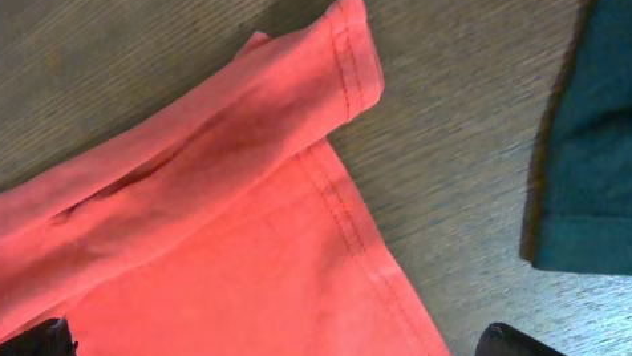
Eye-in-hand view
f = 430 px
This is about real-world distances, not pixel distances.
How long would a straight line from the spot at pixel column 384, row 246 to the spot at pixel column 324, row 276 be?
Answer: About 1.2 inches.
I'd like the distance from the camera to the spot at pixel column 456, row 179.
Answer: The depth is 7.3 inches.
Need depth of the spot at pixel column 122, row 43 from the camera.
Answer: Looks like 7.6 inches.
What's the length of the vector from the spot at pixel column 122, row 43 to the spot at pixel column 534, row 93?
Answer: Around 7.0 inches.
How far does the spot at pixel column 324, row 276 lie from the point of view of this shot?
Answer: It's roughly 7.7 inches from the lens.
